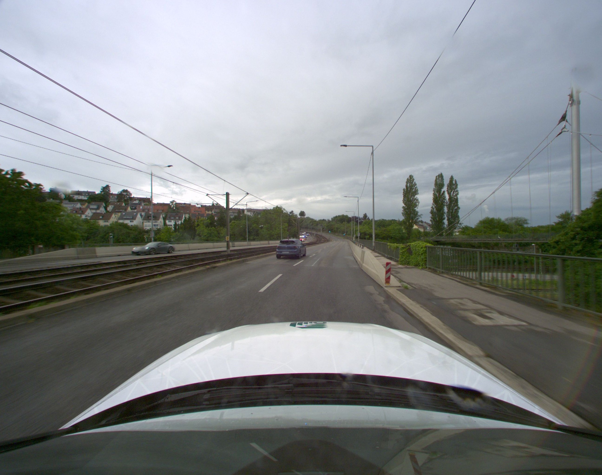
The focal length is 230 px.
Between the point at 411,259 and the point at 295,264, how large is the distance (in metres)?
6.14

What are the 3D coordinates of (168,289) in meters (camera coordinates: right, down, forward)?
(-3.90, 1.51, 6.43)

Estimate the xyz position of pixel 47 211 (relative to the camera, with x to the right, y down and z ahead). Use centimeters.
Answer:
(-2235, -211, 1950)

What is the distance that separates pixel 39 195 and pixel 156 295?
2297cm

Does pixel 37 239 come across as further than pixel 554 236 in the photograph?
Yes

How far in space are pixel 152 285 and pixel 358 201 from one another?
158ft

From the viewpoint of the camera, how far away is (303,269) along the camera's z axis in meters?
10.9

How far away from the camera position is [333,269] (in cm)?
1049

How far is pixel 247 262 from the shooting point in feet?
45.7

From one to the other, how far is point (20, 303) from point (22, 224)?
84.3 ft

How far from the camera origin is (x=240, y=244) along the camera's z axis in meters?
47.7

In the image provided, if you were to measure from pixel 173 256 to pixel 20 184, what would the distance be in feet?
41.2

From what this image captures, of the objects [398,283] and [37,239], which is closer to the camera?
[398,283]

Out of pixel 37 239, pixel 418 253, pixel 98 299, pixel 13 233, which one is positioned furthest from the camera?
pixel 37 239

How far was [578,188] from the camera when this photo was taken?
47.9m

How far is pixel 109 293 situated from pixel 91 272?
571cm

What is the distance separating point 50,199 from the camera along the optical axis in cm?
2287

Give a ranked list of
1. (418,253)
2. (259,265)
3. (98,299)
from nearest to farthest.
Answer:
(98,299) → (418,253) → (259,265)

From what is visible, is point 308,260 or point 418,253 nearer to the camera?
point 418,253

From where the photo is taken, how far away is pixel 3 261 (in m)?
14.7

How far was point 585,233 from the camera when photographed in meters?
13.6

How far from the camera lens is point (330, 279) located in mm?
8104

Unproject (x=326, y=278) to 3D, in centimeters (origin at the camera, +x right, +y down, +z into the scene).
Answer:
(79, 155, 839)
